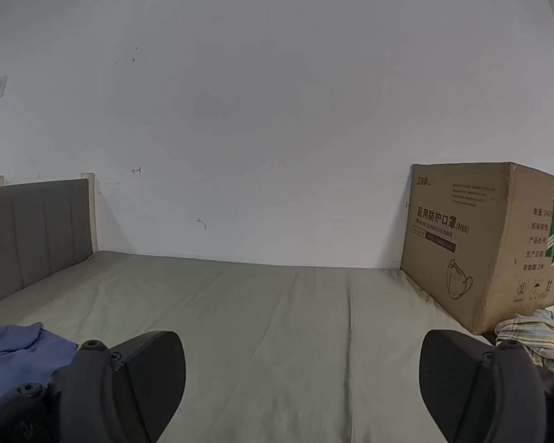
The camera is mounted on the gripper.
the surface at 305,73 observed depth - 101.6 cm
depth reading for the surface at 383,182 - 109.6 cm
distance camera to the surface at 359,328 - 64.7 cm
